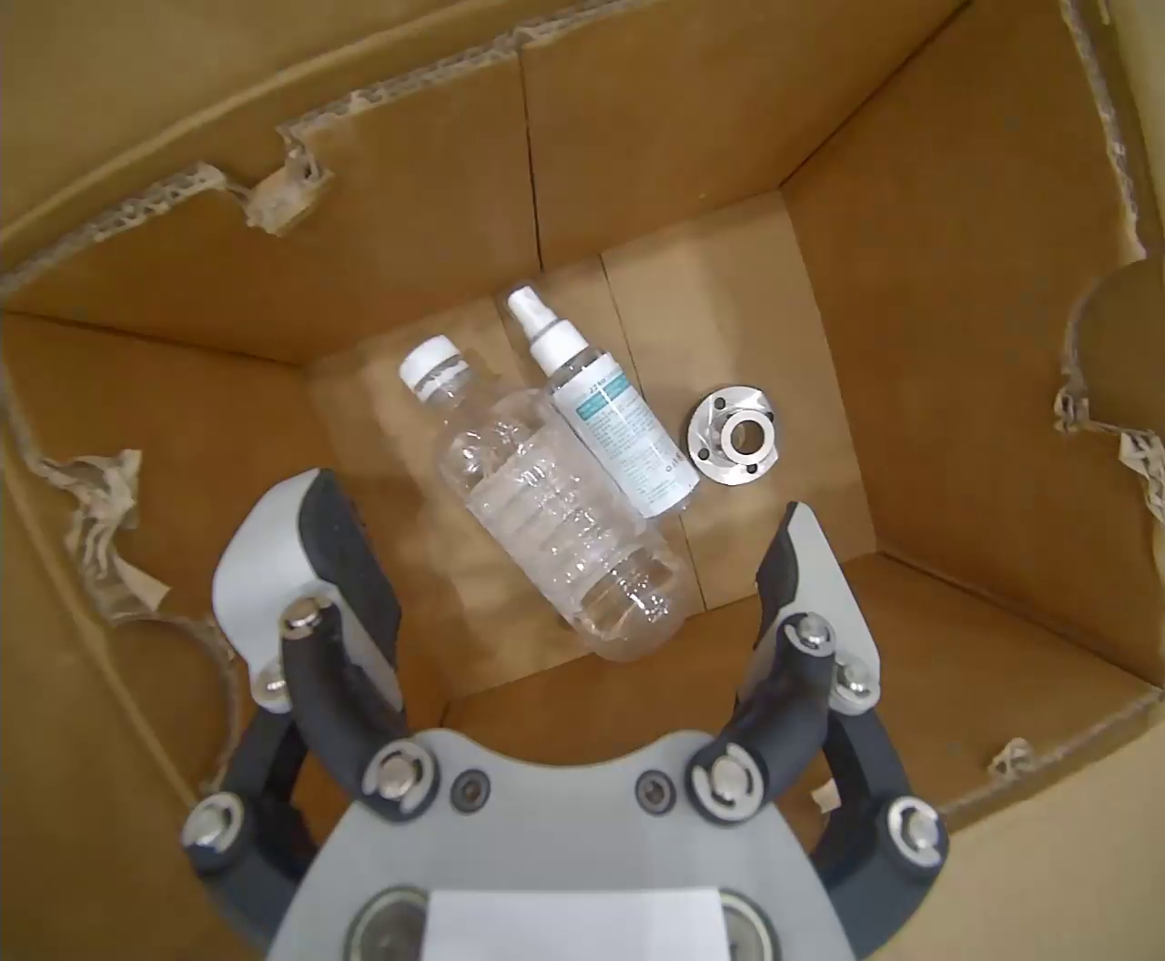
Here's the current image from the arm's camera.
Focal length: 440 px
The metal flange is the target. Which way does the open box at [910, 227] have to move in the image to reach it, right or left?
left
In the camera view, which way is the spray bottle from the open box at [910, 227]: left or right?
left
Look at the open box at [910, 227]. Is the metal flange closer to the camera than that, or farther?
farther
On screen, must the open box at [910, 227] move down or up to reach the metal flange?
down
